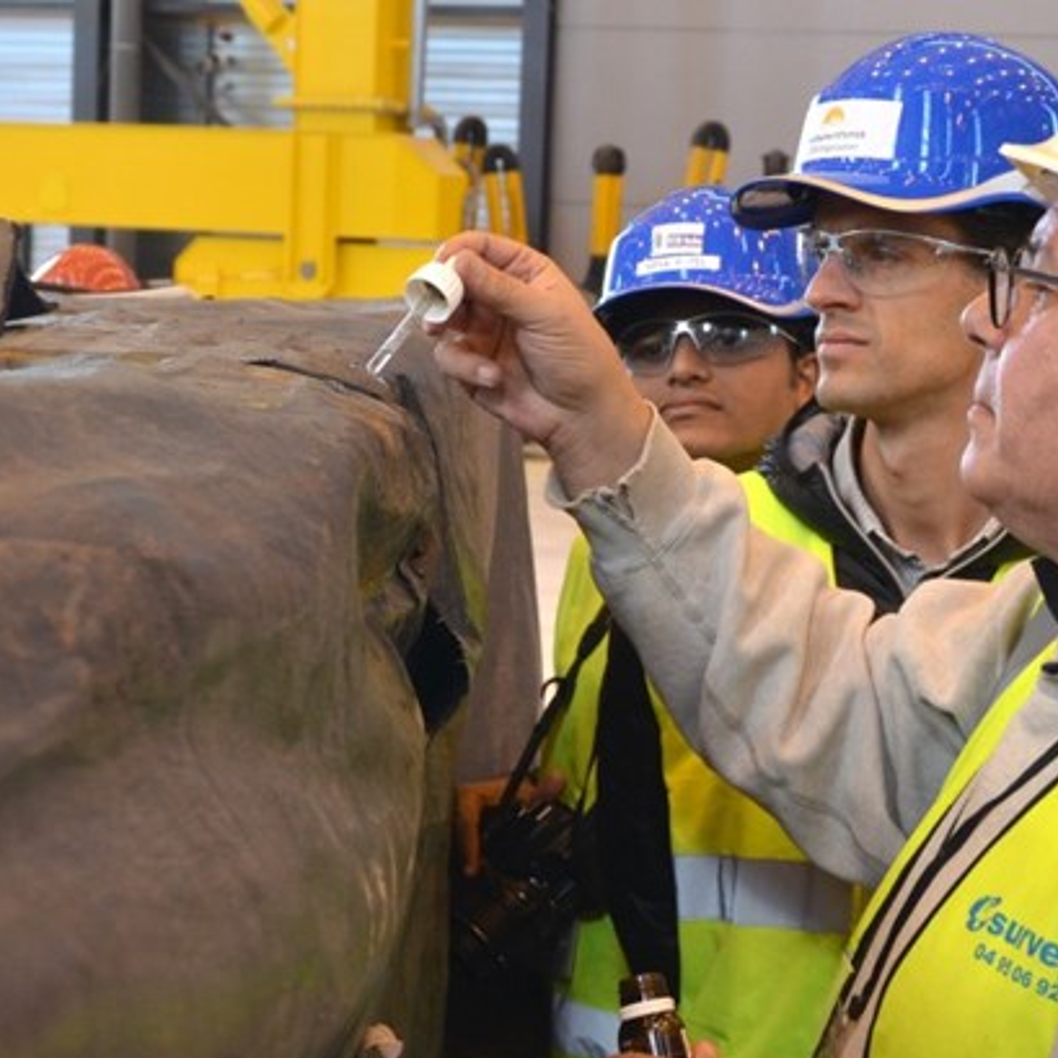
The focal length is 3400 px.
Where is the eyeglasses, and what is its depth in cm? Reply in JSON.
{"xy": [1046, 283], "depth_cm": 208.1}
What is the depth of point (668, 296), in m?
3.133
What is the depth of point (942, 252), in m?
2.777
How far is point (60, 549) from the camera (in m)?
1.416
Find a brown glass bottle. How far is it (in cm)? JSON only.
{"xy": [650, 1020], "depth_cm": 228.5}
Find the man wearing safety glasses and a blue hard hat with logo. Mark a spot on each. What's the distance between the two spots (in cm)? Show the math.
Man wearing safety glasses: pixel (904, 296), depth ~ 277.7 cm
Blue hard hat with logo: pixel (917, 130), depth ~ 281.9 cm
Gap in the image plane ~ 14.3 cm
Depth gap = 281.9 - 277.7 = 4.2 cm
Distance = sqrt(gap in the image plane**2 + depth gap**2) = sqrt(14.3**2 + 4.2**2) = 14.9 cm
